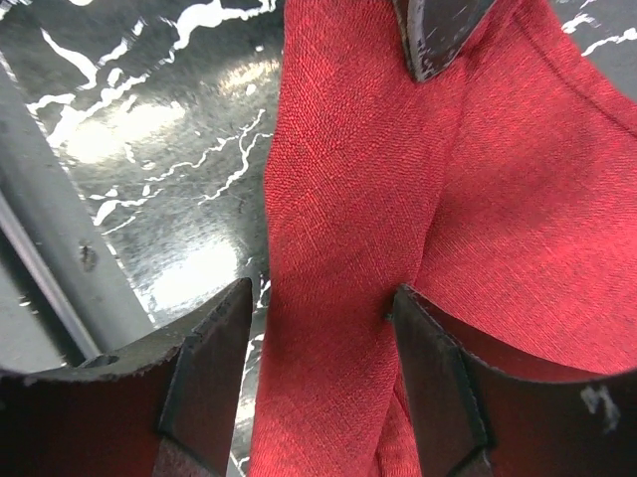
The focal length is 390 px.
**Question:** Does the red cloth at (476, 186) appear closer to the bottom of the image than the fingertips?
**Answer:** No.

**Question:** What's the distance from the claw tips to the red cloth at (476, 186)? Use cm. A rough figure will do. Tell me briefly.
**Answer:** 8cm in a straight line.

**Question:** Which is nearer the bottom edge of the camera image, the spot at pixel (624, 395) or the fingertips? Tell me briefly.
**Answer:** The spot at pixel (624, 395) is nearer the bottom of the camera image than the fingertips.

